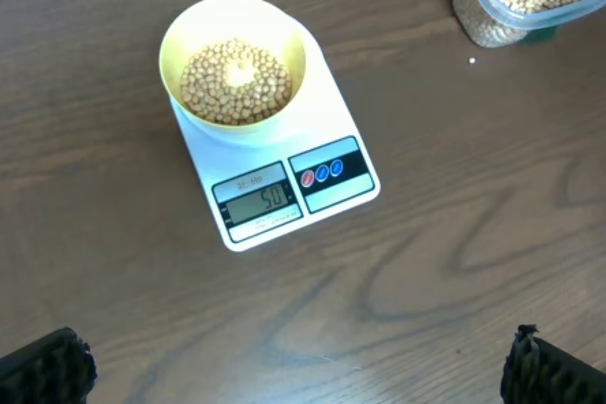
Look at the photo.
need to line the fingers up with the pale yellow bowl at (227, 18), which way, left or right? Left.
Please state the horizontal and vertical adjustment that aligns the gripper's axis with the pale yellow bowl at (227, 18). Left 6.5 centimeters and up 4.9 centimeters.
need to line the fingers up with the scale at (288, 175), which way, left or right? Left.
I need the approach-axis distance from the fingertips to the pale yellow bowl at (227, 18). About 34.0 centimeters.
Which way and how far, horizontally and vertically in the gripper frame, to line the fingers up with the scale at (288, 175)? Left 1.3 centimeters and down 8.0 centimeters.
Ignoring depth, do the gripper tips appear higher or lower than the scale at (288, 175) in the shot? Lower.
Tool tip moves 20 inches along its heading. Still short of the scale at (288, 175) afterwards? No.
